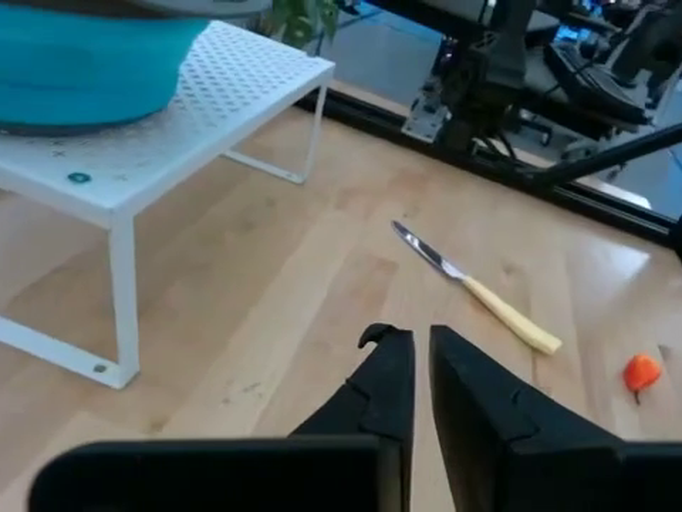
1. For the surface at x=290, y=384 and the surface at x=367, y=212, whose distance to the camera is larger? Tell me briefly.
The surface at x=367, y=212, it's more distant.
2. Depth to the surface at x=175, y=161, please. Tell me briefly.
Roughly 244mm from the viewpoint.
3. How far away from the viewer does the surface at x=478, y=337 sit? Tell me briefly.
The surface at x=478, y=337 sits about 396mm away.
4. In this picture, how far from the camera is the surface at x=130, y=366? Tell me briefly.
Depth: 283mm.
